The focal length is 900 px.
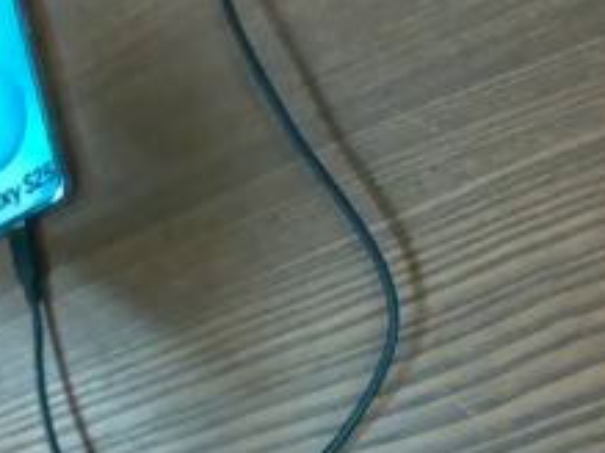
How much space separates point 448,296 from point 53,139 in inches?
7.52

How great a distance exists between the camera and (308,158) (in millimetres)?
342

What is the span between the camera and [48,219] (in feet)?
1.33

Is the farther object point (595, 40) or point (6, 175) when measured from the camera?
point (6, 175)

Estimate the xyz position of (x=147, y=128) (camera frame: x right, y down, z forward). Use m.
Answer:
(-0.065, -0.041, 0.380)

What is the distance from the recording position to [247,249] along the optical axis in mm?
354

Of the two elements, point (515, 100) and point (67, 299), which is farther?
point (67, 299)

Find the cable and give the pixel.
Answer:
(390, 288)

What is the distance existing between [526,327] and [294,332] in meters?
0.09

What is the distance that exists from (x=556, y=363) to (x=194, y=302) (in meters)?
0.15

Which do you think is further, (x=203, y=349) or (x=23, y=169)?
(x=23, y=169)

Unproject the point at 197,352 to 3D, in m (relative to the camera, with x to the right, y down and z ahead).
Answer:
(-0.042, 0.051, 0.363)

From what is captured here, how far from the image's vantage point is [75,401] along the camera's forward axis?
0.39 meters

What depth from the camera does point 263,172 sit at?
0.35 m

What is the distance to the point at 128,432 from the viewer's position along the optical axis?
37.8 cm

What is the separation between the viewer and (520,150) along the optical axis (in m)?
0.30

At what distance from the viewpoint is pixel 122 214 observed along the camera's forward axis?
385 millimetres
